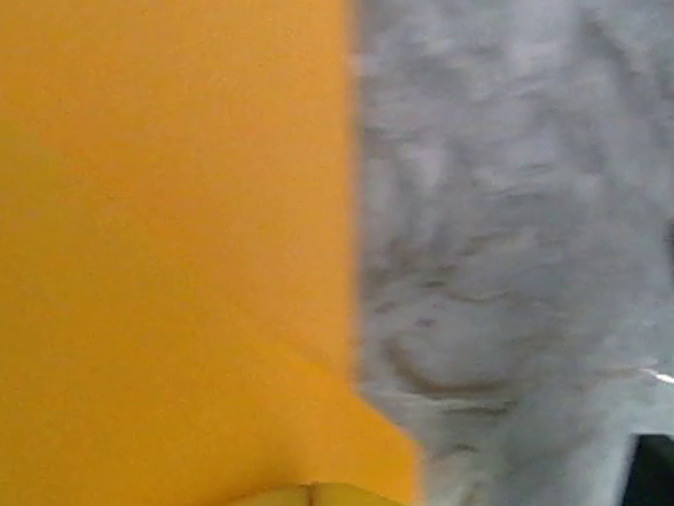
point (105, 201) distance to camera = 7.0 cm.
range to point (578, 70) = 14.6 cm.
measured depth of point (580, 373) = 18.0 cm.
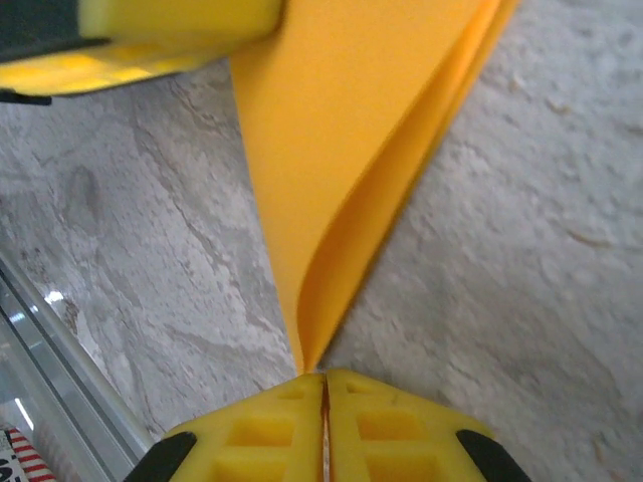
point (507, 227) distance to camera = 6.7 cm.
range to point (426, 434) = 6.4 cm.
measured depth of point (92, 185) = 15.7 cm.
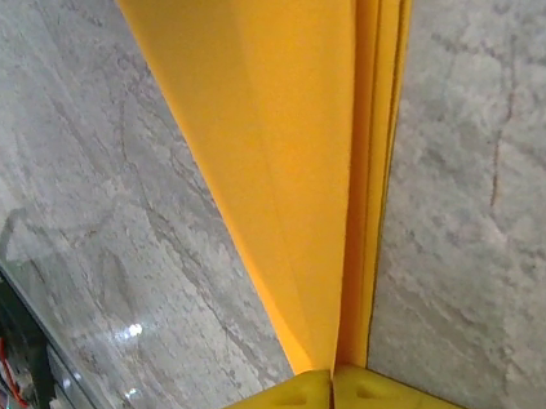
point (373, 43) distance to camera = 6.9 cm.
range to point (84, 368) = 25.6 cm.
measured depth of point (53, 103) = 19.1 cm.
